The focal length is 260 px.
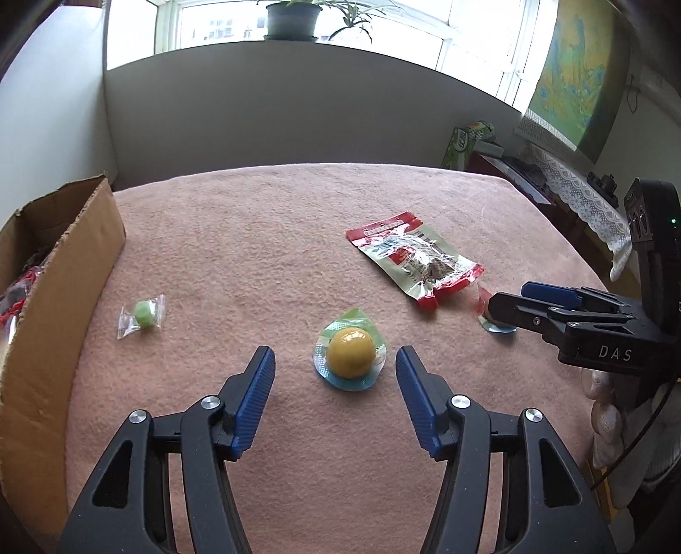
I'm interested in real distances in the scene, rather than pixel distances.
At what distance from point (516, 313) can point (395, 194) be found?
0.644 ft

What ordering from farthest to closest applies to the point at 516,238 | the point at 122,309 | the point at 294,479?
the point at 516,238, the point at 122,309, the point at 294,479

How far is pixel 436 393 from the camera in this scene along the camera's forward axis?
79 millimetres

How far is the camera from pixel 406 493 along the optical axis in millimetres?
94

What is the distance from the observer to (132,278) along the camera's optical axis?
15.3 cm

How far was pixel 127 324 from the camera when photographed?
12.9cm

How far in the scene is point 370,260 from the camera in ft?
0.661

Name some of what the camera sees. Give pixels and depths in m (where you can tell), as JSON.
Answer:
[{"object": "small green candy", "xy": [144, 314], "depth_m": 0.129}, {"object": "brown box", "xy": [64, 273]}, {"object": "yellow ball", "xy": [351, 353], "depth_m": 0.124}, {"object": "worktop", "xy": [298, 222], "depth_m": 0.220}, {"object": "white glove", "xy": [607, 426]}]

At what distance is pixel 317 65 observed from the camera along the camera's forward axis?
50.9 centimetres

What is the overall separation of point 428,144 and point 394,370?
912 mm

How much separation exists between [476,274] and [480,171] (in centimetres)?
77.6

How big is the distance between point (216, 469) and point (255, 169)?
299 millimetres

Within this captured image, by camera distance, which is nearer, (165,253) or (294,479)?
(294,479)

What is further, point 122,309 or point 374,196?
point 374,196

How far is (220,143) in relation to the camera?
23.11 inches

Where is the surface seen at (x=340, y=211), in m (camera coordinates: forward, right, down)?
(0.241, 0.005, -0.067)

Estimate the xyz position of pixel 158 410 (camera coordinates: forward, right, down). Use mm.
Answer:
(101, -92, 66)

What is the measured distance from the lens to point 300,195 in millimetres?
250
